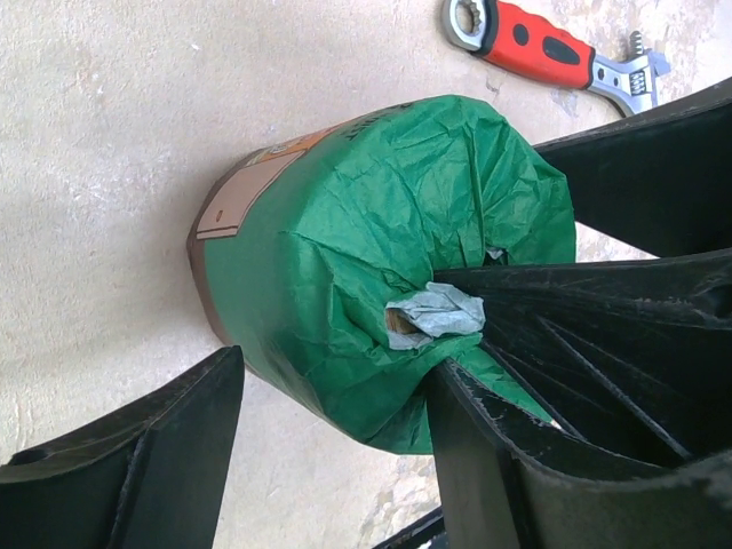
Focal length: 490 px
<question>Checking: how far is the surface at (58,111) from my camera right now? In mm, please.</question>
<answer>181 mm</answer>
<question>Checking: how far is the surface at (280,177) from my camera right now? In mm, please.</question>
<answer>140 mm</answer>
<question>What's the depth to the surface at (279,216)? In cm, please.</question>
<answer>12.6 cm</answer>
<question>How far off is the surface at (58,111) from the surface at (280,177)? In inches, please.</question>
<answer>4.1 in</answer>
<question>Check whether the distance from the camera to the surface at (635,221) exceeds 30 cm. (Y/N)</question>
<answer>N</answer>
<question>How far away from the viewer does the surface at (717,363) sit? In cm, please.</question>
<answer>11.0 cm</answer>
